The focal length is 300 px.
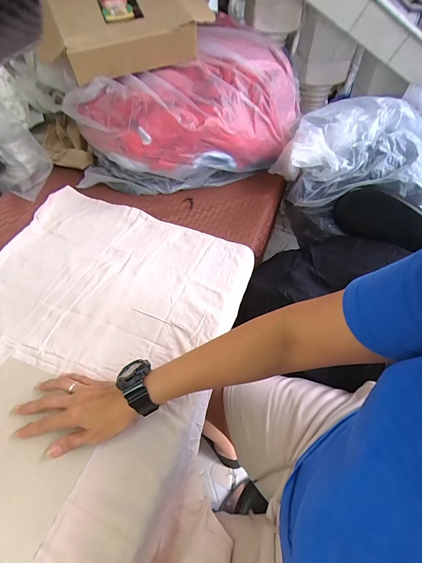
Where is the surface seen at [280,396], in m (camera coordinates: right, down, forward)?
(0.126, 0.207, 0.543)

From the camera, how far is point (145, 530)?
1.168ft

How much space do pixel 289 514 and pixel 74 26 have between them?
90.4 cm

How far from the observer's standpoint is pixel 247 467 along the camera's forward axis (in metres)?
0.520

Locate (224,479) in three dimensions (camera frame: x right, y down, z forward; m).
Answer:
(0.042, 0.607, 0.924)

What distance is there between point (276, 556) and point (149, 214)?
0.647 metres

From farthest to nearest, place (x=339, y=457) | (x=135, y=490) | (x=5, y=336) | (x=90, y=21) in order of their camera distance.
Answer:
(x=90, y=21) > (x=5, y=336) > (x=135, y=490) > (x=339, y=457)

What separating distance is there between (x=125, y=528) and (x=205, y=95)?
75.6 cm

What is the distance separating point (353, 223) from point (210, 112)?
40.7 centimetres

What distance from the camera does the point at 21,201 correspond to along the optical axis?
70.2 cm

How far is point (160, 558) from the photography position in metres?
0.421

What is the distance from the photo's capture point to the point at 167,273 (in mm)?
613

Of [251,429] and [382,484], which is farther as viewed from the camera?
[251,429]

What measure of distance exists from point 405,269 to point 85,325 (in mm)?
487

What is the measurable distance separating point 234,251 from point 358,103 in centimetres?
56.0

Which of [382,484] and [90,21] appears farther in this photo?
[90,21]

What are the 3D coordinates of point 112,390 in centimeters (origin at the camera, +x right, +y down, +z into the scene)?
(-13.6, 15.0, 41.4)

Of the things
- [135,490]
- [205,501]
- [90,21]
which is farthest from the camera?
[90,21]

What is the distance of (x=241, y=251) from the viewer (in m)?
0.649

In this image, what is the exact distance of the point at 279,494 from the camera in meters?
0.437

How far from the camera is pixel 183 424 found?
0.437 m

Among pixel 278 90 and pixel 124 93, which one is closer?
pixel 124 93

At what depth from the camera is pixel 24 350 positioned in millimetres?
499
